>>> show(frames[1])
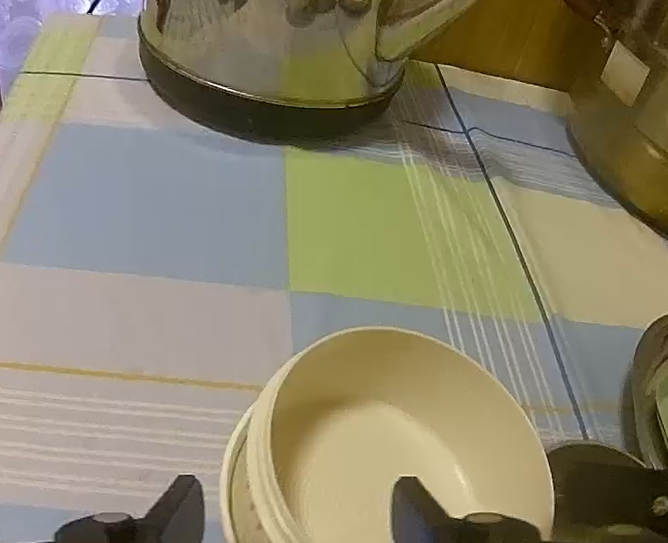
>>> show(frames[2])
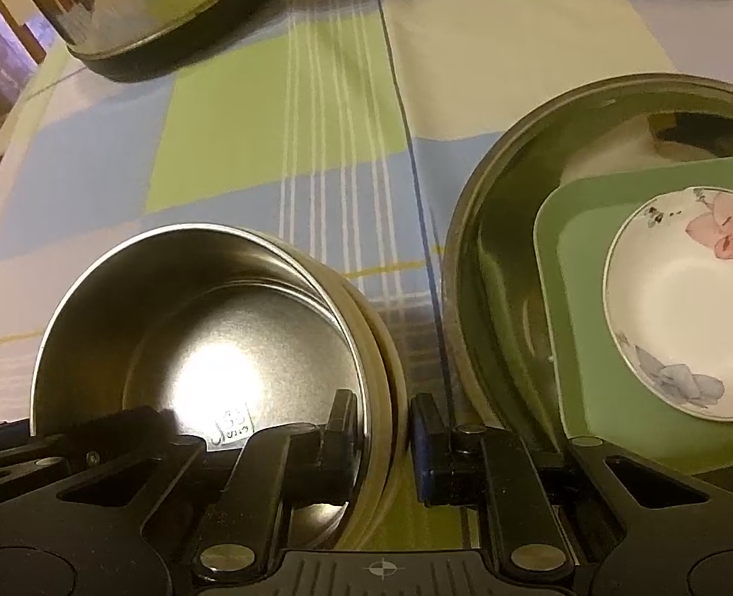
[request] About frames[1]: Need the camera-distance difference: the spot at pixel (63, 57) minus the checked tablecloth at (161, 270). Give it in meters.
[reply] 0.137 m.
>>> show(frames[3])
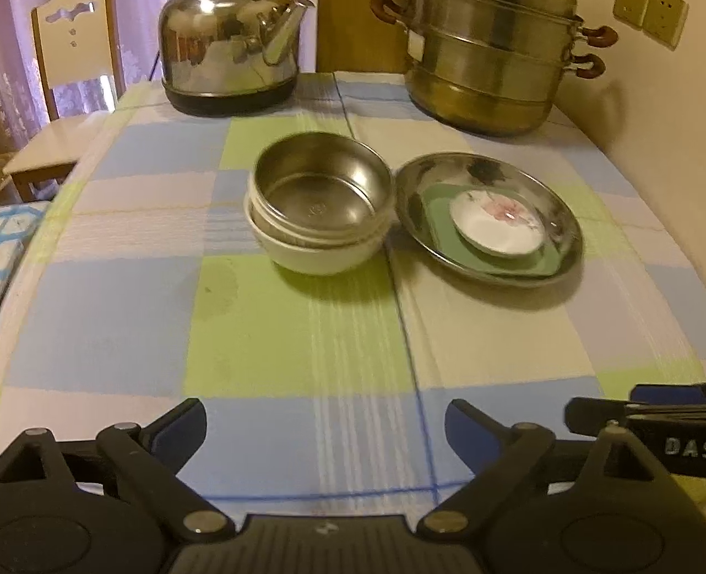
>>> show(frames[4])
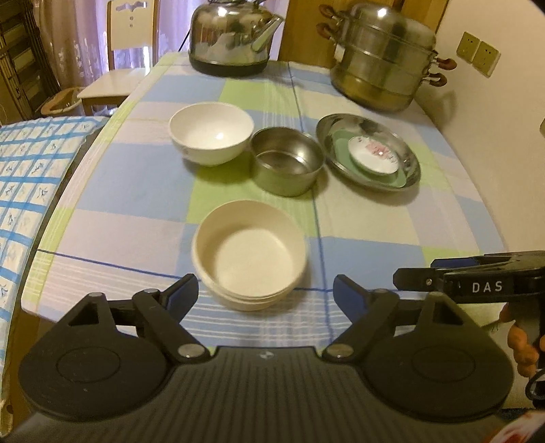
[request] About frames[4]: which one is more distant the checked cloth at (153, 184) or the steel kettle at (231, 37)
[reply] The steel kettle.
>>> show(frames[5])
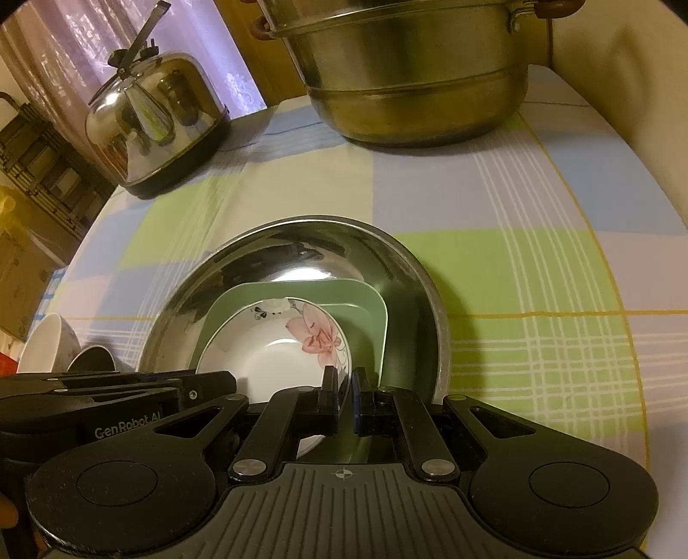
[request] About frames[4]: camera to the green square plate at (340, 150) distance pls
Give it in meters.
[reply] 0.443 m.
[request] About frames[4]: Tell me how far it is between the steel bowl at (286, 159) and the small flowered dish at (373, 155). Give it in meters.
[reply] 0.182 m.
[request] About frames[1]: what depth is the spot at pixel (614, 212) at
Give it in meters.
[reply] 0.537 m.
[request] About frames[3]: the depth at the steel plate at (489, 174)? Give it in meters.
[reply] 0.457 m.
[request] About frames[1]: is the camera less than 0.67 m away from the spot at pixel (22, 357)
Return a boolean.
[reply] True
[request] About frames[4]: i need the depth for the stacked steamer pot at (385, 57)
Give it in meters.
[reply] 0.461 m.
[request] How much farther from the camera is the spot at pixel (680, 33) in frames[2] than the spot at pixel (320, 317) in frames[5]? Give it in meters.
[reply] 0.087 m.
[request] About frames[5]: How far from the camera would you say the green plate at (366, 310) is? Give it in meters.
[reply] 0.194 m.
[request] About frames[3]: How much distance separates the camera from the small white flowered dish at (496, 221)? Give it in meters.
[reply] 0.430 m.
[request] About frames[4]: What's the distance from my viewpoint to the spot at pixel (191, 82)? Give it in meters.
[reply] 0.533 m.
